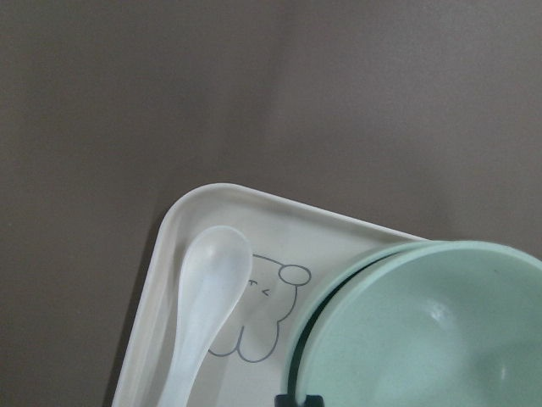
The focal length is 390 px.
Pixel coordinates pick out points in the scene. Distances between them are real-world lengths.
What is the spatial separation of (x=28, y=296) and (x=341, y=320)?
169 millimetres

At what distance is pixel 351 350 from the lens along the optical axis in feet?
0.654

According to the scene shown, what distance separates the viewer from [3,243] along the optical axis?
0.694ft

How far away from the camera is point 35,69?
8.07 inches

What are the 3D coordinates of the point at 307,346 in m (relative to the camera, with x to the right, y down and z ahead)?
(0.017, 0.066, 0.186)

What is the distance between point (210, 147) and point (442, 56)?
145 mm

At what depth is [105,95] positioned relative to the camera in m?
0.210

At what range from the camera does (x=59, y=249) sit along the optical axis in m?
0.215

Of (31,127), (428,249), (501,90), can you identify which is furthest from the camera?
(501,90)

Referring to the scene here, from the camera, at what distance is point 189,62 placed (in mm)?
213

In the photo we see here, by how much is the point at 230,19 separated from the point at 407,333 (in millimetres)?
192

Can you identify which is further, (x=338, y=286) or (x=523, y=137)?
(x=523, y=137)

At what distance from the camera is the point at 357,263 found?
22.3cm

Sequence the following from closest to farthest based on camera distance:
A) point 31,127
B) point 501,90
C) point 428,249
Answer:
1. point 428,249
2. point 31,127
3. point 501,90

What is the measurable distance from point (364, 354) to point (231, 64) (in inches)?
6.64

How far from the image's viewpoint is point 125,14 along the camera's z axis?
0.208 metres

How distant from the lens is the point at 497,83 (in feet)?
0.769

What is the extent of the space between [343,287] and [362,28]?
144 mm

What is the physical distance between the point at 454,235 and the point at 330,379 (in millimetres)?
116

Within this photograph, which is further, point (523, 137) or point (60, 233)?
point (523, 137)

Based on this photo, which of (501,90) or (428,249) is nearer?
(428,249)

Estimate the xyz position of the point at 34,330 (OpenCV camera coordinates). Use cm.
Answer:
(-13.1, 6.9, 21.7)

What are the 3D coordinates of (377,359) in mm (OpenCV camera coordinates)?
(55, 79, 204)
